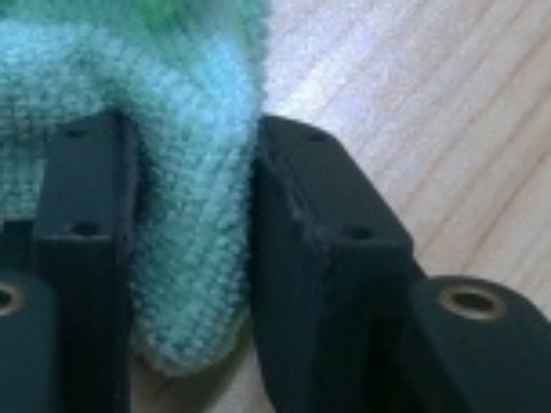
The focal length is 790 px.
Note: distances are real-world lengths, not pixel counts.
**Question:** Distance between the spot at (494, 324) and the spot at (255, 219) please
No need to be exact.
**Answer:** It comes to 3 cm.

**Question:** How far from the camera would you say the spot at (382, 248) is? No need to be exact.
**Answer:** 8 cm, roughly.

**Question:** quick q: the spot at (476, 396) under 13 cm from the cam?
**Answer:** Yes

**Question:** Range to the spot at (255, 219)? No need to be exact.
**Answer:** About 10 cm.

